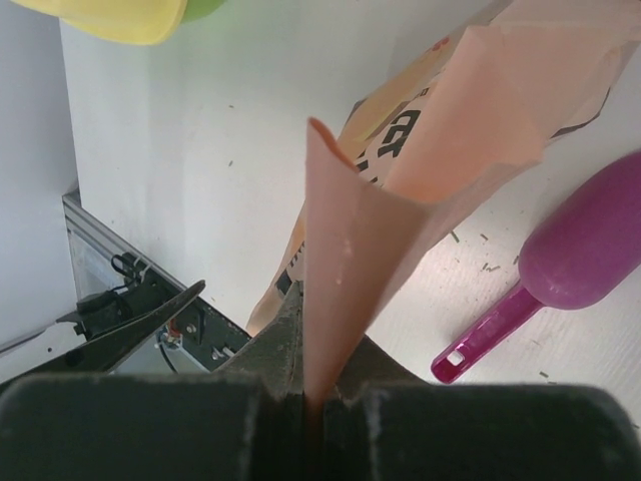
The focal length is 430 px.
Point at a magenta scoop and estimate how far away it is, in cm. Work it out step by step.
Location: (625, 210)
Opposite edges: (532, 234), (594, 301)
Size in the image = √((594 − 532)² + (301 − 234)²) = 91 px
Physical size ≈ 5.7 cm
Depth = focal length × physical size ÷ size in the image = 430 × 5.7 ÷ 91 = 26.9 cm
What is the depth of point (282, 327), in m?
0.102
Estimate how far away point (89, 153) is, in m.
0.693
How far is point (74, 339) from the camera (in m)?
0.532
